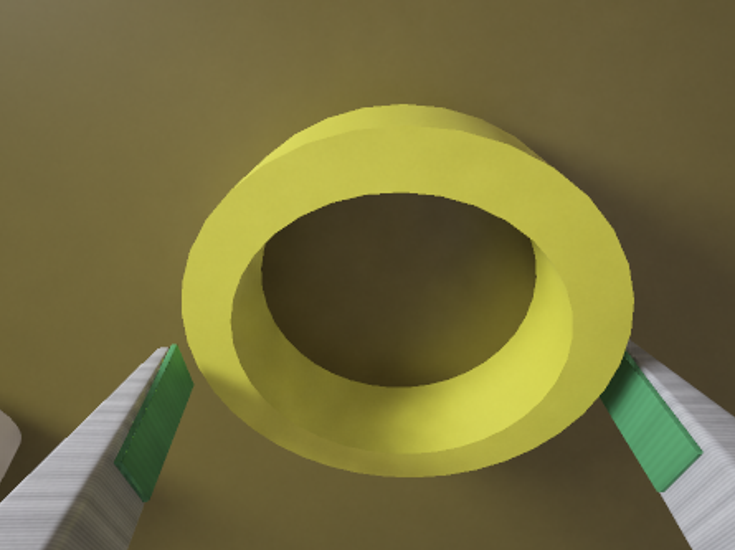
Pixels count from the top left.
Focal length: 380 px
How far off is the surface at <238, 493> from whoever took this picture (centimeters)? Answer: 17.0 cm
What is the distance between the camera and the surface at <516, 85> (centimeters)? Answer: 8.0 cm
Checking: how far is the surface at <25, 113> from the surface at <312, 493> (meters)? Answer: 0.164 m
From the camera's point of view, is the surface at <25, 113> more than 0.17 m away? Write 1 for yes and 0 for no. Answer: 0
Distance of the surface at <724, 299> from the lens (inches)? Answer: 4.1 in
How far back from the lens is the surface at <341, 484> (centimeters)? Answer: 16.1 cm
